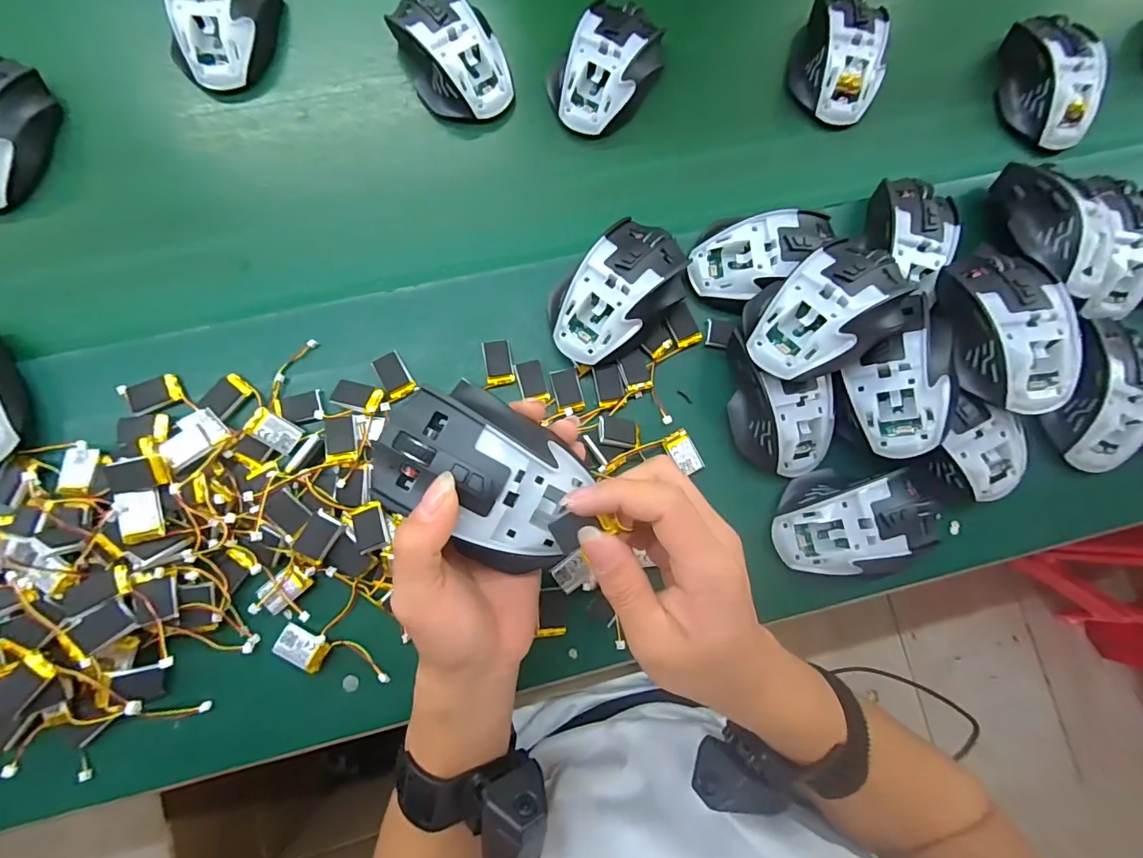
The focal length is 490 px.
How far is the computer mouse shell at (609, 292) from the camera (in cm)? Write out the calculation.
Edge pixels: (553, 342), (675, 240)
True size ≈ 11.4 cm
Apparent size = √((675 − 553)² + (342 − 240)²) = 159 px
Depth = focal length × true size / apparent size = 490 × 11.4 / 159 = 35.1 cm
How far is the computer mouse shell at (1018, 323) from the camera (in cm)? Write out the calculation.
Edge pixels: (1009, 255), (1009, 411)
True size ≈ 10.4 cm
Apparent size = 411 − 255 = 156 px
Depth = focal length × true size / apparent size = 490 × 10.4 / 156 = 32.7 cm
